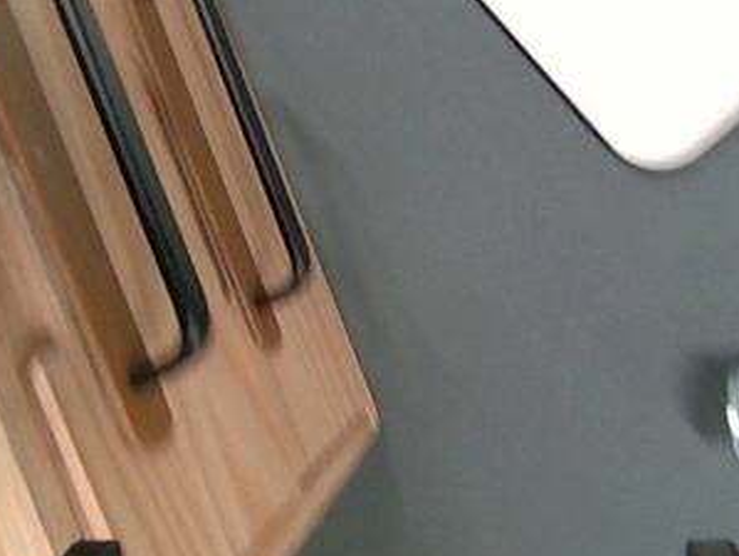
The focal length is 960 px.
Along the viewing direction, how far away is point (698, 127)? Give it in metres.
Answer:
0.530 m
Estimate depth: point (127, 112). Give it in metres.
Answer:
0.312 m
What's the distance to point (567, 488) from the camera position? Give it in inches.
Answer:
22.8 in
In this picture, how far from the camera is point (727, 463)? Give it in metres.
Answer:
0.556 m
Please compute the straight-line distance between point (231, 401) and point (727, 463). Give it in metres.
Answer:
0.321 m
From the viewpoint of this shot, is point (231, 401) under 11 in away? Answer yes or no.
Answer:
no
